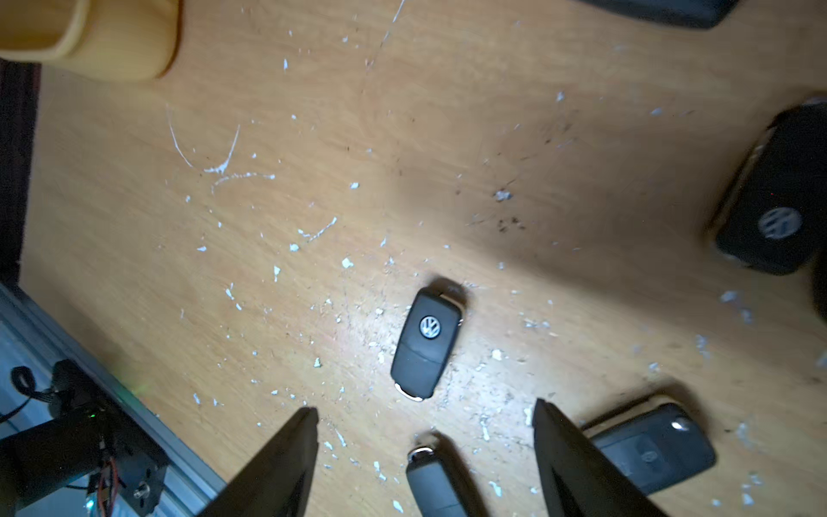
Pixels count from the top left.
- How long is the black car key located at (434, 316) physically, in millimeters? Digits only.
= 70
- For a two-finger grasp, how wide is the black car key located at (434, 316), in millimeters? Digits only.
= 32
